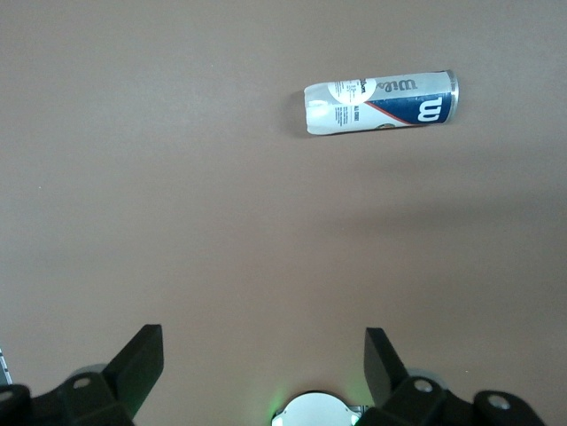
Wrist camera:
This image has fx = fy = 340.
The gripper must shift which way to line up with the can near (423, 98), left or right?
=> right
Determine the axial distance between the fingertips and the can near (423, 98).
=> 33.6 centimetres
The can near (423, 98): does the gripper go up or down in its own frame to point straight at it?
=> up
